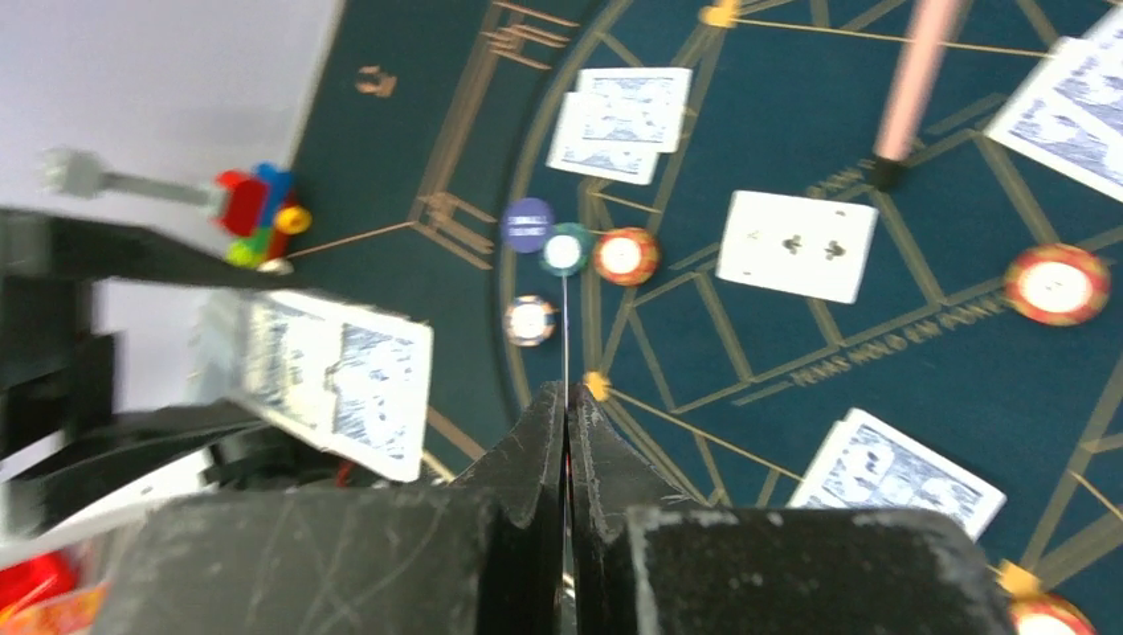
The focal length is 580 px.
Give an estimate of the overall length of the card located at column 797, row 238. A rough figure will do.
93 mm

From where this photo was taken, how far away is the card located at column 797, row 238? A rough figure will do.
390 mm

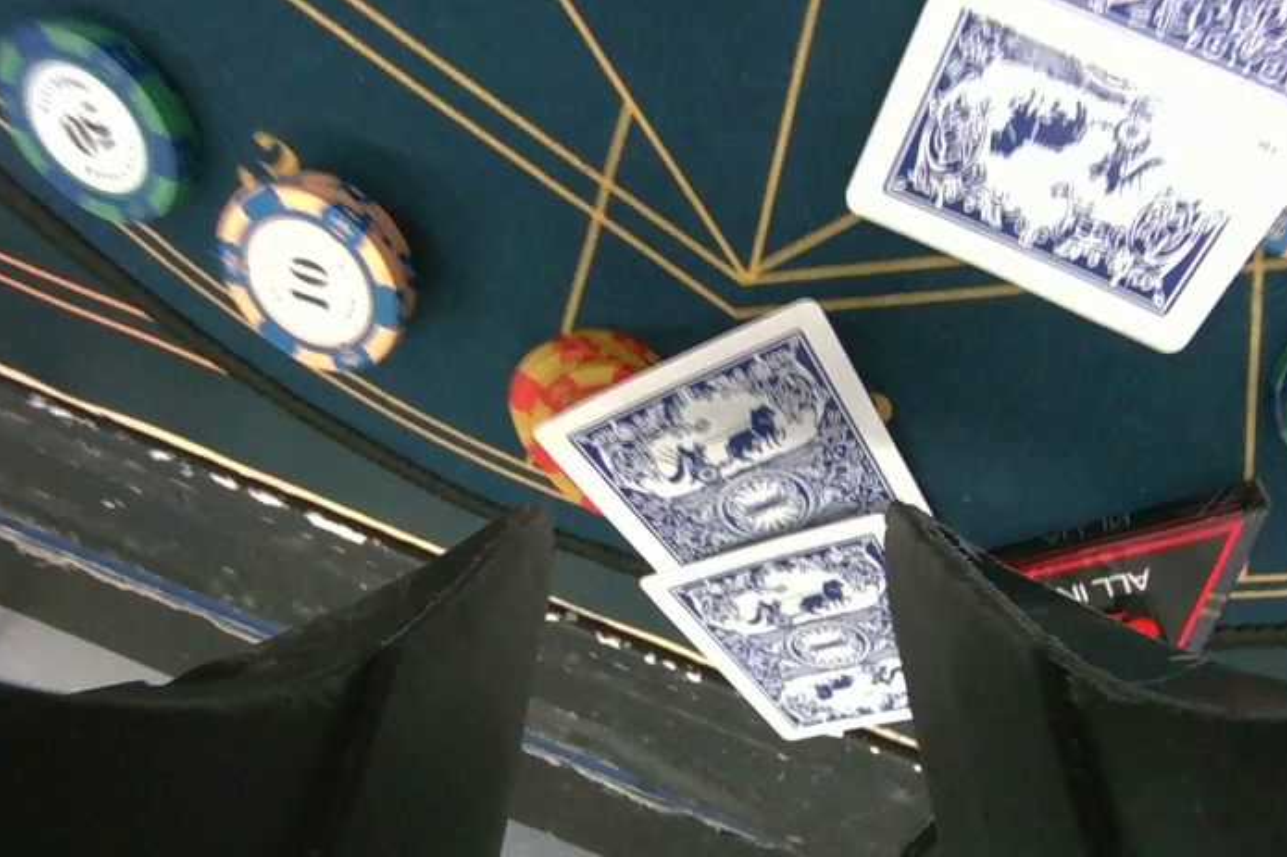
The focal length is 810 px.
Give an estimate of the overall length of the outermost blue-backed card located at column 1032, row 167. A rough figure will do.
63 mm

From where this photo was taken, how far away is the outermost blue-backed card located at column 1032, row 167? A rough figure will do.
133 mm

